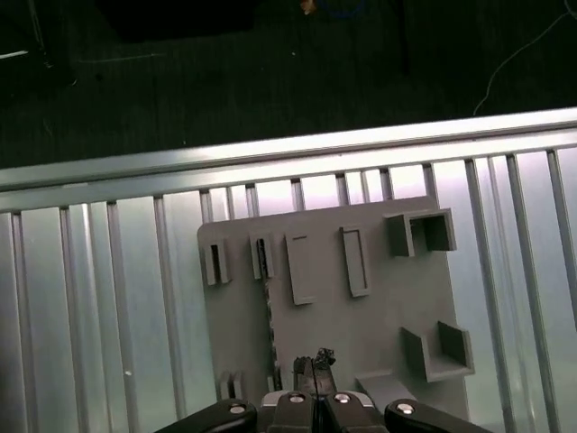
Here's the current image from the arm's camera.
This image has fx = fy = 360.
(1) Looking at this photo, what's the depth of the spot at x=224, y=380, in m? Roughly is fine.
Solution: 0.28 m
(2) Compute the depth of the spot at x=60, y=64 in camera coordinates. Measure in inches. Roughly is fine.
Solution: 43 in
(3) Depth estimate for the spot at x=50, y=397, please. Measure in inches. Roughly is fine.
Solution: 11 in
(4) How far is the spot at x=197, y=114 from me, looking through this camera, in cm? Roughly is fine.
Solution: 111 cm
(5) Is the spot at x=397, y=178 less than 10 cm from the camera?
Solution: nope
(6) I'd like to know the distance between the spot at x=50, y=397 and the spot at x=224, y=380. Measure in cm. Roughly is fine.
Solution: 15 cm
